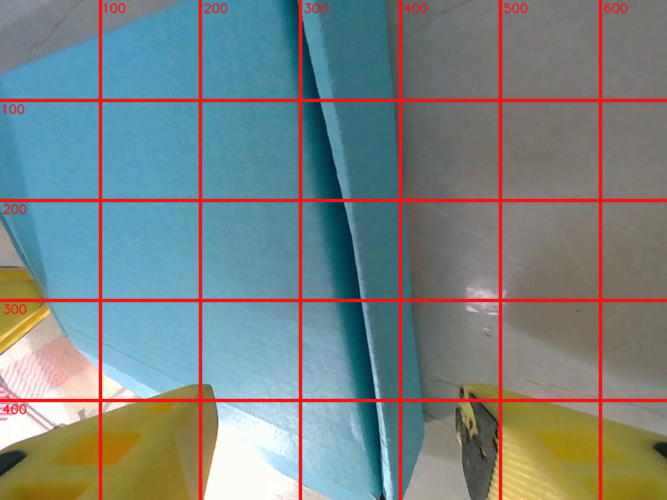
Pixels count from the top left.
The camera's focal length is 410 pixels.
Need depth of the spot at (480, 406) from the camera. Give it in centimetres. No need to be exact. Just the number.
8
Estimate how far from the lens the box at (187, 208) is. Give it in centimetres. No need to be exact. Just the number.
13
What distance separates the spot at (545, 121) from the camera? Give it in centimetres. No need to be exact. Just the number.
8
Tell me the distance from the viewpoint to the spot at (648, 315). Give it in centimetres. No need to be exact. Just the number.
8
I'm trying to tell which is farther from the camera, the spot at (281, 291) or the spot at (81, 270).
spot at (81, 270)
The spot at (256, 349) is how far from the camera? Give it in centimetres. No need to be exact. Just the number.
14
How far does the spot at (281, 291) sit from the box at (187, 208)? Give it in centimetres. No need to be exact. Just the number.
4
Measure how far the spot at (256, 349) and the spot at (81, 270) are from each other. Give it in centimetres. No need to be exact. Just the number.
11
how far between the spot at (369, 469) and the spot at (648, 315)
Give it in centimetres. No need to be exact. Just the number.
9
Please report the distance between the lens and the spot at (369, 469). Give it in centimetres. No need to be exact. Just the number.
13
